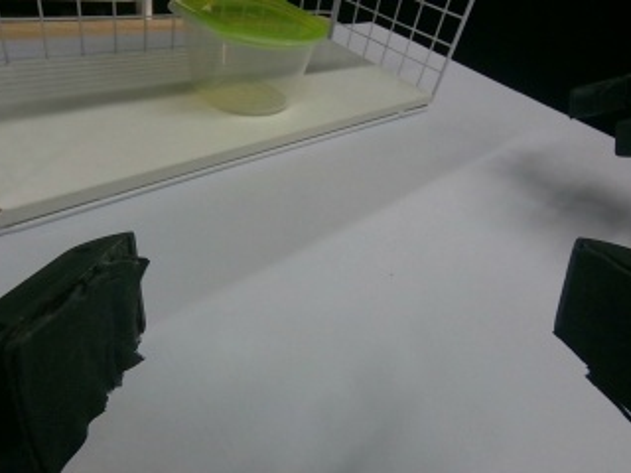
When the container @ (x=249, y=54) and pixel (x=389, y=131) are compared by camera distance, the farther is pixel (x=389, y=131).
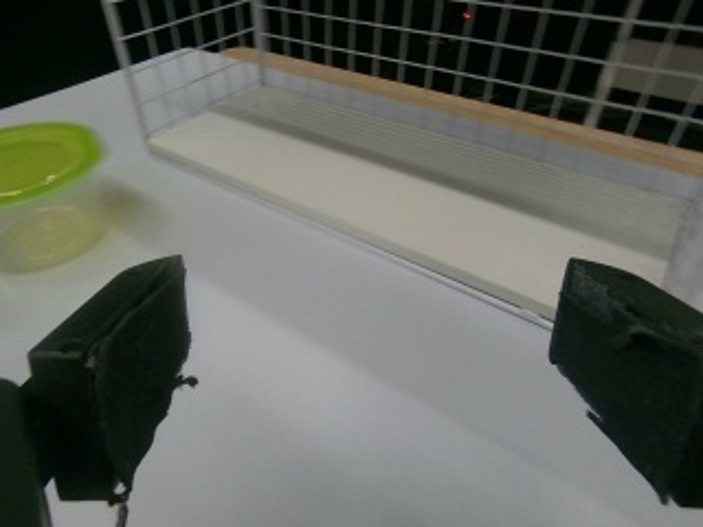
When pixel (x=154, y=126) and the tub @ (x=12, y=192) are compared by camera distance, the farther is pixel (x=154, y=126).
